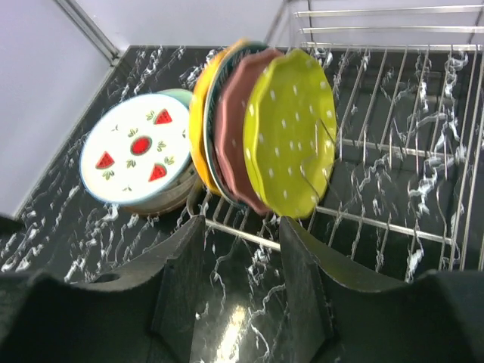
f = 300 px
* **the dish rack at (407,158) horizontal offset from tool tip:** 22.9 cm right
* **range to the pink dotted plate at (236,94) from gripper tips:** 19.7 cm
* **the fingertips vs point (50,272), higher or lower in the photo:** higher
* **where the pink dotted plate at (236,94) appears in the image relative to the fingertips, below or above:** above
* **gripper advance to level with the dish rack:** 21.0 cm
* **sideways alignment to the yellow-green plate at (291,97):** 5.7 cm right
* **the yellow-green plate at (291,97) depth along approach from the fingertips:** 21.7 cm
